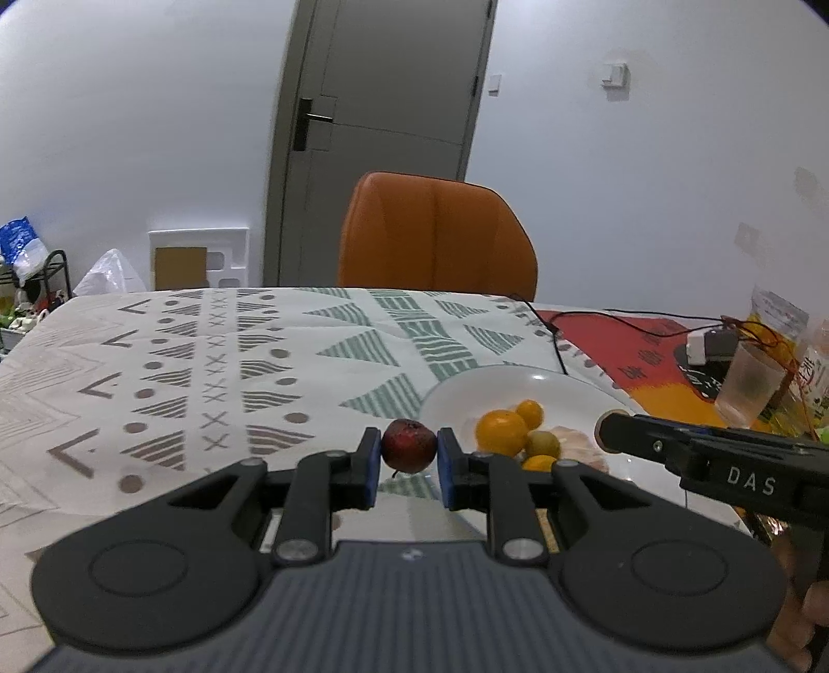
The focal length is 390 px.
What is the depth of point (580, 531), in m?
0.07
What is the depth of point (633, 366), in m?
0.49
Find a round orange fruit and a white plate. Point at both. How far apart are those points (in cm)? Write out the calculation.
Round orange fruit: at (502, 430), depth ≈ 26.1 cm
White plate: at (456, 403), depth ≈ 28.7 cm
Offset in the image plane ≈ 3.4 cm
Depth offset = 28.7 - 26.1 = 2.6 cm
Straight-line distance = √(offset in the image plane² + depth offset²) = √(3.4² + 2.6²) = 4.3 cm
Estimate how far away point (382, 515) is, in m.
0.22
